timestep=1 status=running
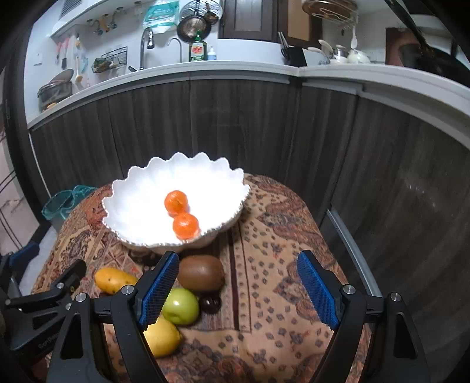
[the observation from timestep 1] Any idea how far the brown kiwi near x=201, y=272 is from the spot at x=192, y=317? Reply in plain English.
Straight line: 5.7 centimetres.
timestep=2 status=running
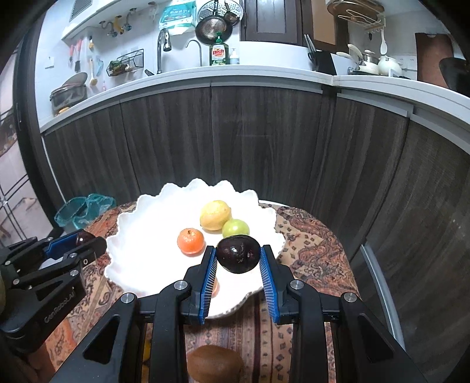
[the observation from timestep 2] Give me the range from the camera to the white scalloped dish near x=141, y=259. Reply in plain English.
That's 27.4 centimetres.
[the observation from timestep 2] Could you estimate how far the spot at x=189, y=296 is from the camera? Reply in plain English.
That's 6.9 centimetres.
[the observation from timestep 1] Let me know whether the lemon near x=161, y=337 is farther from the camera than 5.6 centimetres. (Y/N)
Y.
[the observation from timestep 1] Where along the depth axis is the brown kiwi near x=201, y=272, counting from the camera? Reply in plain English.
Around 20.5 centimetres.
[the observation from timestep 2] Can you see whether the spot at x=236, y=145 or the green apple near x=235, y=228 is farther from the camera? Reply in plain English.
The spot at x=236, y=145 lies farther out.
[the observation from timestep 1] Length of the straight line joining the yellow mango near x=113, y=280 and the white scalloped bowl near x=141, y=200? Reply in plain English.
It comes to 21.0 centimetres.
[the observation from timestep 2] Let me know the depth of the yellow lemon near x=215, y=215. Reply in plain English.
It's roughly 31.5 centimetres from the lens.
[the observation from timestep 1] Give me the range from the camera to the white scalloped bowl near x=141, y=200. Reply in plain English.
Looks like 36.0 centimetres.
